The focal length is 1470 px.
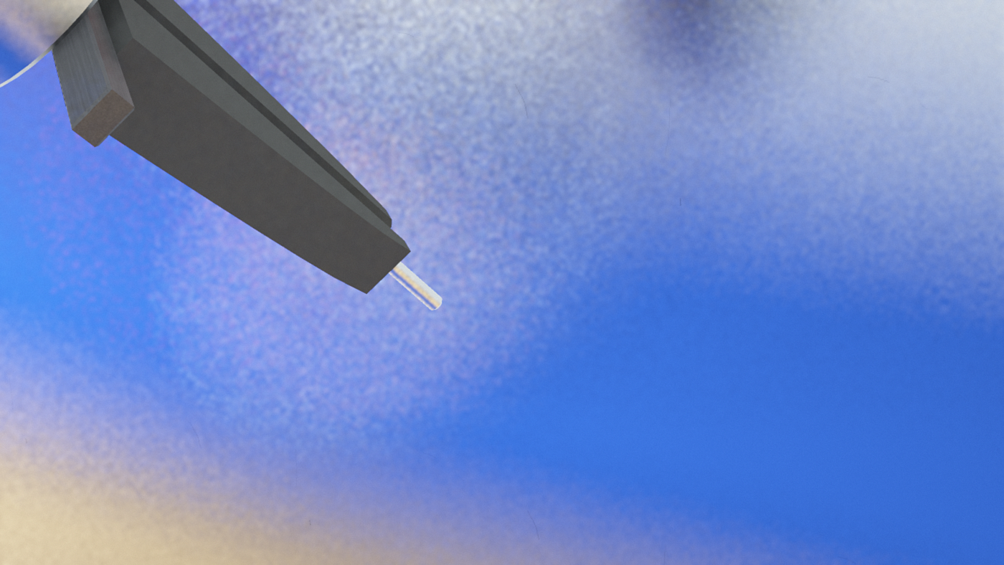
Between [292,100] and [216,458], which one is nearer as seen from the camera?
[292,100]

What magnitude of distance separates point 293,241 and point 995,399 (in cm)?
21.3

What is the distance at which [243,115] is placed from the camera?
30.1 centimetres

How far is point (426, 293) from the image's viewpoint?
35.9cm

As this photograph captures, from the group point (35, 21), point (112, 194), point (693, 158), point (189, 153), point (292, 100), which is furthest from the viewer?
point (112, 194)

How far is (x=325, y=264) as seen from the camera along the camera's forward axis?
12.93 inches

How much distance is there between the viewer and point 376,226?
0.33 m

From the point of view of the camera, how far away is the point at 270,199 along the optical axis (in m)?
0.31

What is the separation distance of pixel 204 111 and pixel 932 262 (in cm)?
22.0

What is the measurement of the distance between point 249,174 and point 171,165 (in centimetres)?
1.7

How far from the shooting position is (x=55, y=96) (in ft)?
1.84

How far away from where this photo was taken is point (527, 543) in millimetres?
521

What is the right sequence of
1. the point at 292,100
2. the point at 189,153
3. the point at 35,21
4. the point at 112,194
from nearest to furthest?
1. the point at 35,21
2. the point at 189,153
3. the point at 292,100
4. the point at 112,194

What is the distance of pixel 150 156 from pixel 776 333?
0.22m

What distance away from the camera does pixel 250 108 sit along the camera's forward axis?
313 millimetres

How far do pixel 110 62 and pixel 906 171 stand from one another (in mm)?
233

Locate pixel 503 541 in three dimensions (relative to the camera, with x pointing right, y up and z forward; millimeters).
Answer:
(1, -93, 526)

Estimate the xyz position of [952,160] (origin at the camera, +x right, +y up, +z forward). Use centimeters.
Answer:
(12.2, 3.3, 39.9)

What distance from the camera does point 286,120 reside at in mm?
340

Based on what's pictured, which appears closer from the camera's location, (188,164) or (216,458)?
(188,164)

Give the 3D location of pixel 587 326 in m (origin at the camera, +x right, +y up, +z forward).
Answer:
(0.028, -0.014, 0.476)

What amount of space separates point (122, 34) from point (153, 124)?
0.02 meters
